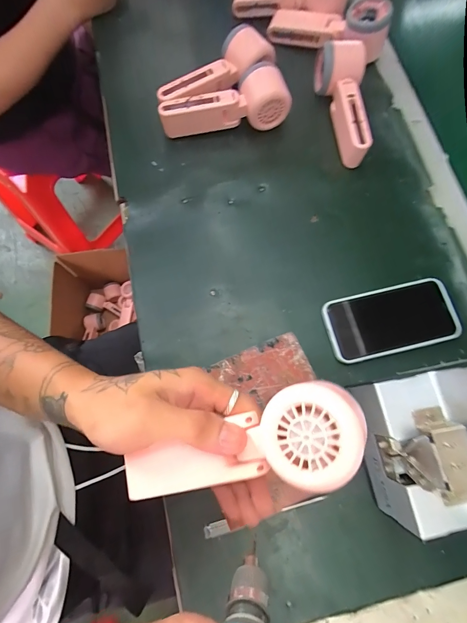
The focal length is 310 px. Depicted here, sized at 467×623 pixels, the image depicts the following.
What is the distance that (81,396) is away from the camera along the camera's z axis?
0.758 ft

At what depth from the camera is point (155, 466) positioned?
0.220 m

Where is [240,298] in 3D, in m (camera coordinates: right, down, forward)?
(0.009, -0.015, 0.387)

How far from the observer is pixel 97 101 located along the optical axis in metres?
0.603

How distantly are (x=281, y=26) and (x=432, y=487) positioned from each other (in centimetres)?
60.7

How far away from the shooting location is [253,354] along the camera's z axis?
0.321 meters

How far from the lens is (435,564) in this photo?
305mm

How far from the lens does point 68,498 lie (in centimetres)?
38.6

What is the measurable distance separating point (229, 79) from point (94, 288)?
0.855m

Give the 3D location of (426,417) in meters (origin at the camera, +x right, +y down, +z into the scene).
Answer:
(0.162, 0.090, 0.263)

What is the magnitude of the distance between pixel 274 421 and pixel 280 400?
0.013 m

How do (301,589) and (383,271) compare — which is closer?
(301,589)

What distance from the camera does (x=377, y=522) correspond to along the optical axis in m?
0.315

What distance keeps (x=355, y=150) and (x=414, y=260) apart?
0.155 meters

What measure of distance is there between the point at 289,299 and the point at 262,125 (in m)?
0.247

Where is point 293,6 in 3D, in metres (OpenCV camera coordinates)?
(0.090, -0.455, 0.480)

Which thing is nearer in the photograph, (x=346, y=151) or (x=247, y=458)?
(x=247, y=458)

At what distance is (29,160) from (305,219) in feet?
2.122

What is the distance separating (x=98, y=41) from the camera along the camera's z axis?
1.599 ft

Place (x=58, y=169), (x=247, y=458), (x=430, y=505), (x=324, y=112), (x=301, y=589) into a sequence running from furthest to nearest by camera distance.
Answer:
(x=58, y=169)
(x=324, y=112)
(x=301, y=589)
(x=430, y=505)
(x=247, y=458)

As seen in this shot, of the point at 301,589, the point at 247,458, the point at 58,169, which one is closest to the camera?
the point at 247,458

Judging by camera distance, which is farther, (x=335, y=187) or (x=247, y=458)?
(x=335, y=187)

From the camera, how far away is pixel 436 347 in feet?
1.171
